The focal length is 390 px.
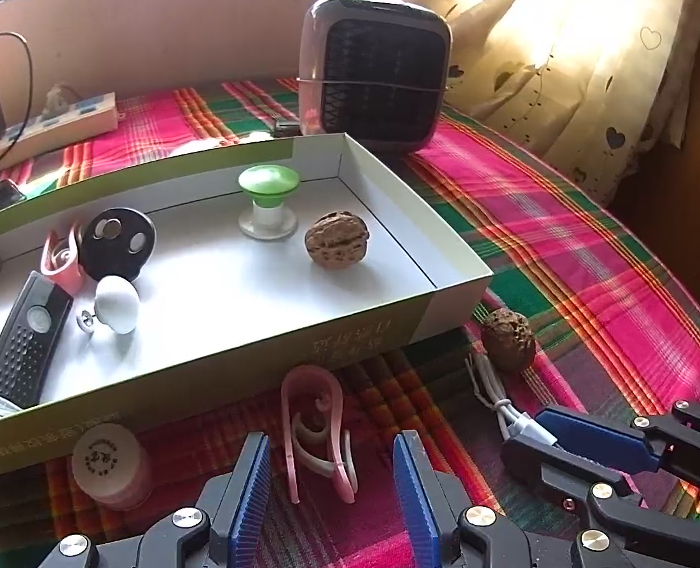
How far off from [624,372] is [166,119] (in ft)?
1.430

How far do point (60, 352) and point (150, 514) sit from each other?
86 mm

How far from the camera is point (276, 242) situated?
0.687 ft

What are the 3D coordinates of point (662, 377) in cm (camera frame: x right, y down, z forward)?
(20.5, 5.1, 19.0)

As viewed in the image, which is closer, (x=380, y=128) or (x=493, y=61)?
(x=380, y=128)

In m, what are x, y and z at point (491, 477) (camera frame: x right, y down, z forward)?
(0.057, 0.074, 0.133)

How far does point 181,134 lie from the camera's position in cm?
31.5

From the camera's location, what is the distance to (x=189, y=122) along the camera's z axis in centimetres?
33.7

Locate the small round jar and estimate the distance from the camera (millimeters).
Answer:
(104, 455), 97 millimeters

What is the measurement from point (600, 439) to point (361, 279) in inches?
5.30

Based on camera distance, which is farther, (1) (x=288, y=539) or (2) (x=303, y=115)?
(2) (x=303, y=115)

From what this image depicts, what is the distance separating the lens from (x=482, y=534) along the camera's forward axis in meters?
0.066

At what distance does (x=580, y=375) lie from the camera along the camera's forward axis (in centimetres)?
17.8

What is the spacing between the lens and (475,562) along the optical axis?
0.061 metres

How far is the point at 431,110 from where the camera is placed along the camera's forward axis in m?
0.292

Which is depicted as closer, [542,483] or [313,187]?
[542,483]

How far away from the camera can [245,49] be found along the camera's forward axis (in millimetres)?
455

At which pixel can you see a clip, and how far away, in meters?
(314, 431), 0.130 meters

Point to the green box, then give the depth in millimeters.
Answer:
(204, 381), 117 millimeters

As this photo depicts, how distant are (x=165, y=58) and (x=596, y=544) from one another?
58.1 cm

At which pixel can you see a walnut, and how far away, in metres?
(336, 240), 0.185 metres
